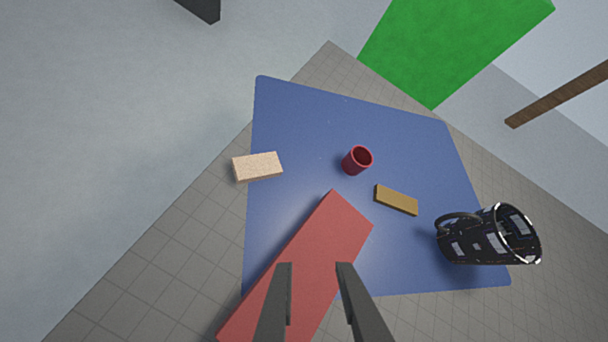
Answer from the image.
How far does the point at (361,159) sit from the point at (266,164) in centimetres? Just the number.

19.2

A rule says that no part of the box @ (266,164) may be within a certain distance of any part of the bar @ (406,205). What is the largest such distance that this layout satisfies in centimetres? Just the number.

18.3

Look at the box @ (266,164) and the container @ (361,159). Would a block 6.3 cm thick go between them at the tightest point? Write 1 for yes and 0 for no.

1

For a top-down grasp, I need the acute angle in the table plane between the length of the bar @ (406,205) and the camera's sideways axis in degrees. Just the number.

13

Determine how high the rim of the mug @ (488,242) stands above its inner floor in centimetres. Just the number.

11.3

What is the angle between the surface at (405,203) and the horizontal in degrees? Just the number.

1

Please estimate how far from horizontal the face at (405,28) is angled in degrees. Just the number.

90

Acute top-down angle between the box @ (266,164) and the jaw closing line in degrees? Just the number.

21

